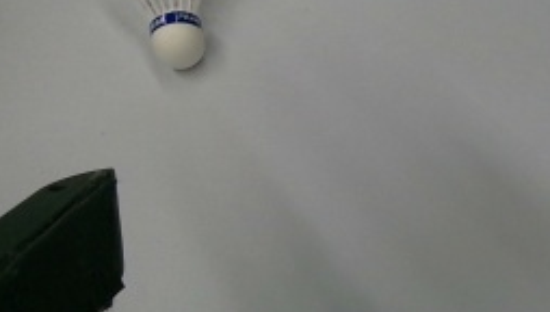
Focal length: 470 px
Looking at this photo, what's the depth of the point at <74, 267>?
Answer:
62 mm
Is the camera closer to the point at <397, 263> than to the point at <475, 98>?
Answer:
yes
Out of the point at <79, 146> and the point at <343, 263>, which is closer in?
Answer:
the point at <343, 263>
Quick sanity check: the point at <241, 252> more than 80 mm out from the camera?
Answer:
yes
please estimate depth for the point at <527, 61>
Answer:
220 mm
